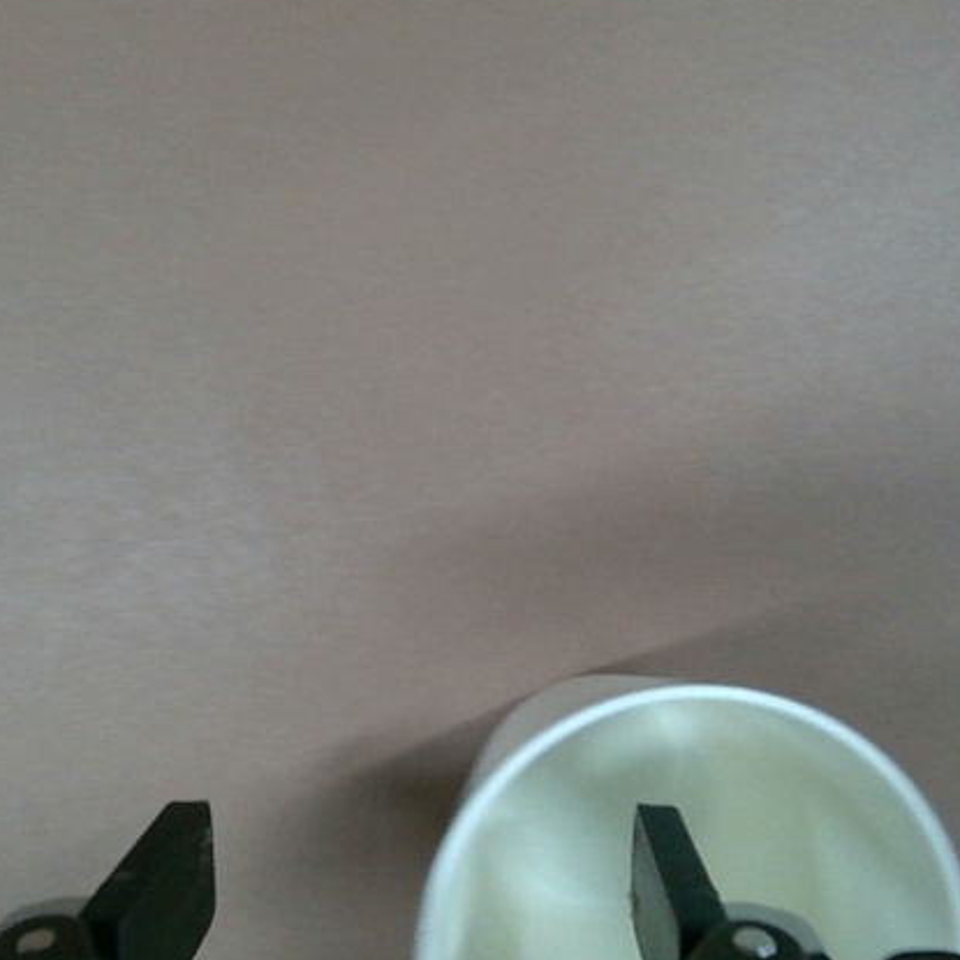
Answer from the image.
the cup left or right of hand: Right
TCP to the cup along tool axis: 2.0 cm
